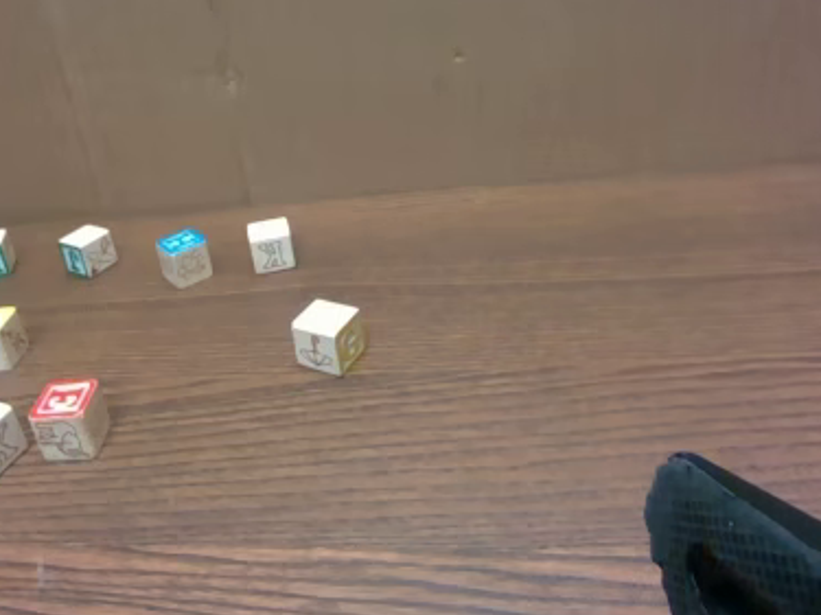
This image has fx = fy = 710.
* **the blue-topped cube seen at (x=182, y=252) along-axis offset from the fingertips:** 39.3 centimeters
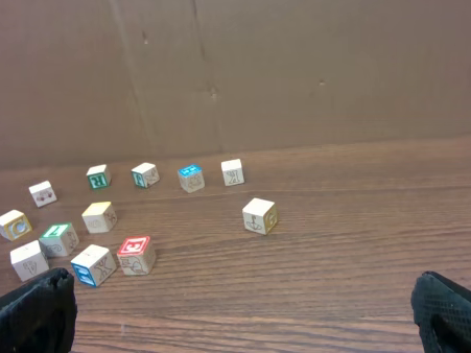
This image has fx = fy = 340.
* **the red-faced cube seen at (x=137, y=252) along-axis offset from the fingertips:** 22.1 centimeters
